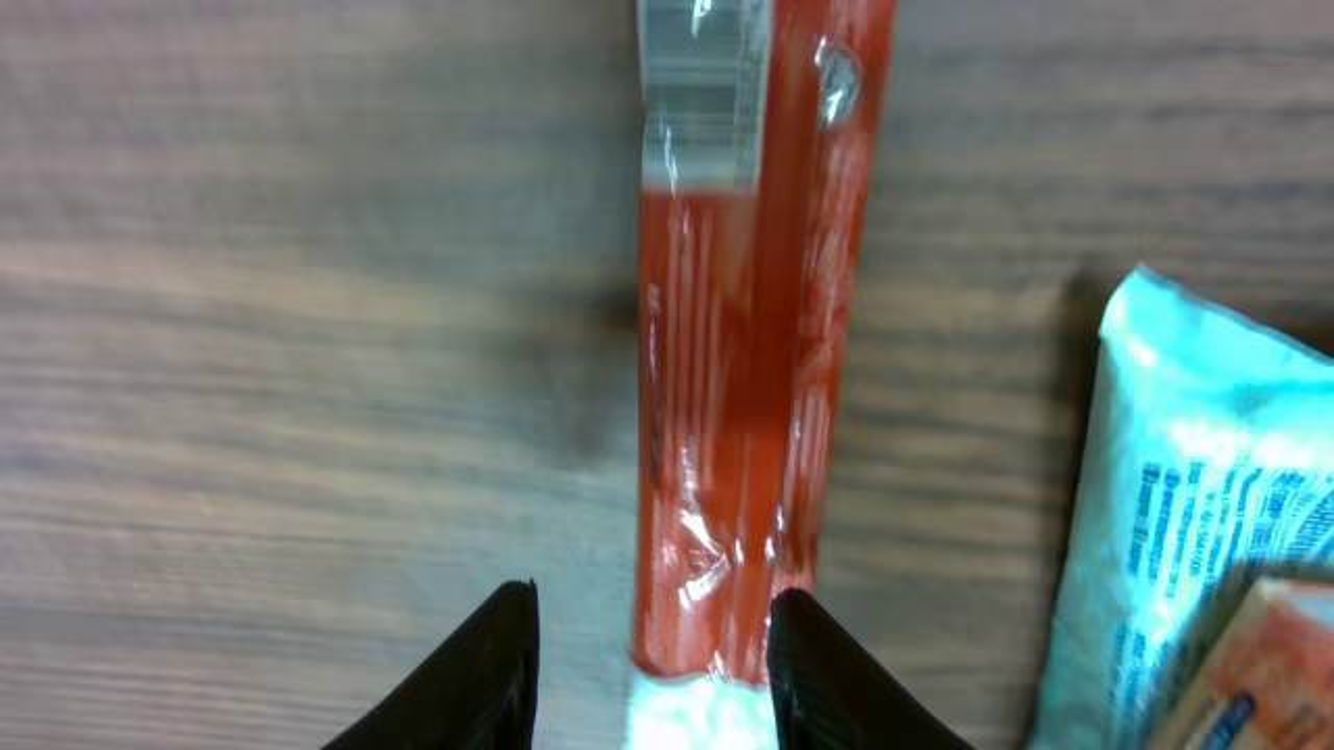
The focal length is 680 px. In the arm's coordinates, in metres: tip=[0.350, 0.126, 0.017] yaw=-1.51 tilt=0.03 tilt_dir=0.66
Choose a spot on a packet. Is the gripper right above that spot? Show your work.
Packet: pixel (1205, 478)
Spot straight below the gripper: (661, 572)
Error right in the picture ≈ 0.069 m
Error up in the picture ≈ 0.024 m
Picture right, in the arm's axes = (cos(yaw), sin(yaw)) = (cos(-1.51), sin(-1.51)) = (0.061, -0.998)
Picture up, in the arm's axes = (-sin(yaw), cos(yaw)) = (0.998, 0.061)
Move = error right × picture right + error up × picture up = 0.069 × (0.061, -0.998) + 0.024 × (0.998, 0.061) = (0.028, -0.067) m
Target = tip + move = (0.350, 0.126) + (0.028, -0.067) = (0.378, 0.059) m
Distance to move = √(0.028² + (-0.067)²) = 0.073 m
Lined up (within 0.02 m)? 0.073 ≥ 0.02, so no
